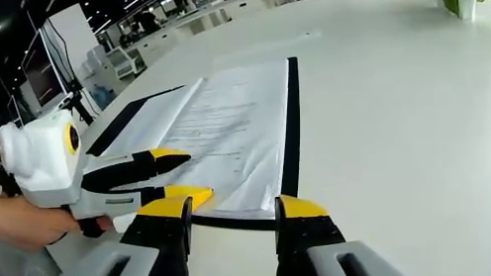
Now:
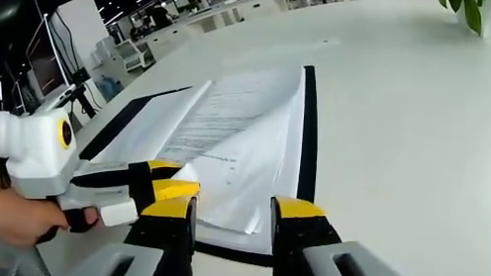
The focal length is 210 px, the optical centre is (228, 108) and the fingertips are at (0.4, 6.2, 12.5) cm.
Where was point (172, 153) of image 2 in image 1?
[172, 143]
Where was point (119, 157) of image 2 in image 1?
[122, 153]
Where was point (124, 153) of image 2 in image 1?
[126, 151]
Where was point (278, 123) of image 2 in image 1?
[265, 110]
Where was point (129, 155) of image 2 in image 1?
[130, 152]
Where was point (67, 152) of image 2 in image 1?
[75, 158]
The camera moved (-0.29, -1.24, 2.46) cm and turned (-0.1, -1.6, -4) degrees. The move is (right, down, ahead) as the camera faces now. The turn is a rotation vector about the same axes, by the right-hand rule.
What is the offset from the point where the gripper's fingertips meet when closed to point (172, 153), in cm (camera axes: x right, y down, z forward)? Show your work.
In image 1: (172, 143)
Lens distortion: too large to triangulate
Depth by eye: about 25.8 cm
Right of the camera: about -7.1 cm
Down from the camera: about 5.8 cm
From the fingertips = (right, down, depth) - fingertips = (-7.1, 5.8, 25.8) - (0.4, 6.2, 12.5) = (-7.5, -0.4, 13.3) cm
Would the fingertips close on that exact spot? no
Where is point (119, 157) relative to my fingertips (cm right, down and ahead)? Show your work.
In image 1: (122, 153)
Lens distortion: too large to triangulate
Depth by eye: about 30.9 cm
Right of the camera: about -18.2 cm
Down from the camera: about 8.2 cm
From the fingertips = (right, down, depth) - fingertips = (-18.2, 8.2, 30.9) - (0.4, 6.2, 12.5) = (-18.6, 2.0, 18.4) cm
Would the fingertips close on that exact spot? no
